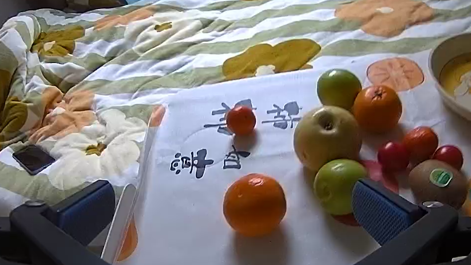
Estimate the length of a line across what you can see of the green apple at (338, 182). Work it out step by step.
Actual size ≈ 5.4 cm
Edges: (325, 211), (349, 159)
Size in pixels = sqrt((349 - 325)^2 + (211 - 159)^2) = 57 px
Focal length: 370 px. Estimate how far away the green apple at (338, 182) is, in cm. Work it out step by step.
Depth = focal length * actual size / size in pixels = 370 * 5.4 / 57 = 35.1 cm
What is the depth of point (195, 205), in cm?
39.8
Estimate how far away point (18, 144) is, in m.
0.908
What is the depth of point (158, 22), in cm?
125.3
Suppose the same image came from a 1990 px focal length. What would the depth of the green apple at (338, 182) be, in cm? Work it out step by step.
Depth = focal length * actual size / size in pixels = 1990 * 5.4 / 57 = 188.5 cm
